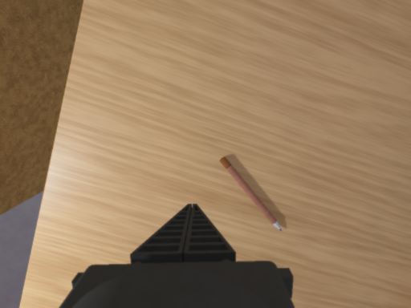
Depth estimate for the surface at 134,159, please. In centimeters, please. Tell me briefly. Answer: 31.9 cm from the camera.
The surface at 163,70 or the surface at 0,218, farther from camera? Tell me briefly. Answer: The surface at 0,218, by depth.
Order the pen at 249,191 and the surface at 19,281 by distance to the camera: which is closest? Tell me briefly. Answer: The pen at 249,191 is closer.
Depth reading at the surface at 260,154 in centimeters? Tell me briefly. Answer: Approximately 32.1 cm.
